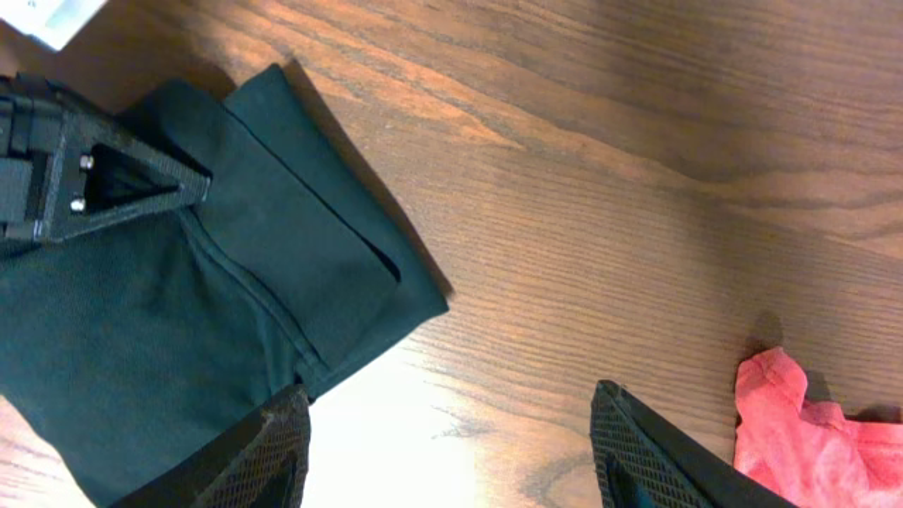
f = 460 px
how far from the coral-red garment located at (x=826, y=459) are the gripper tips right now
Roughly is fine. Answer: 12 in
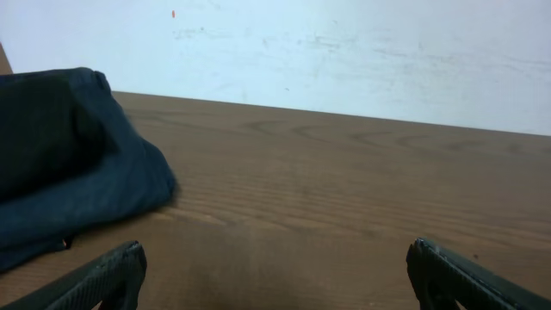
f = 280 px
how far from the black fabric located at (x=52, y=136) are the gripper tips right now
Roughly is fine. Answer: 9 in
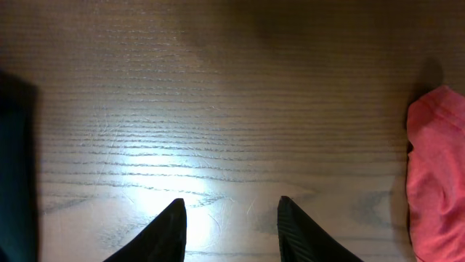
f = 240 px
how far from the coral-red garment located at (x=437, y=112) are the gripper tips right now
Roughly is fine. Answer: 7 in
